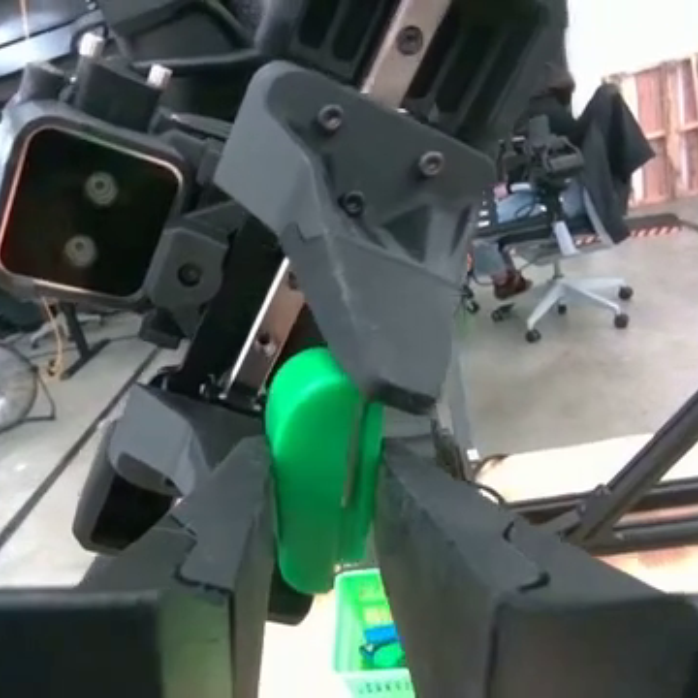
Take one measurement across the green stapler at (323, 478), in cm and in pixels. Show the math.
Actual size ≈ 4.1 cm
Endpoints: (323, 348), (323, 592)
Size in pixels = 592 − 348 = 244 px
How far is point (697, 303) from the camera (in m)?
3.010
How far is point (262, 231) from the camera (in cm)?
16.2
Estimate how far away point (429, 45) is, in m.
0.148
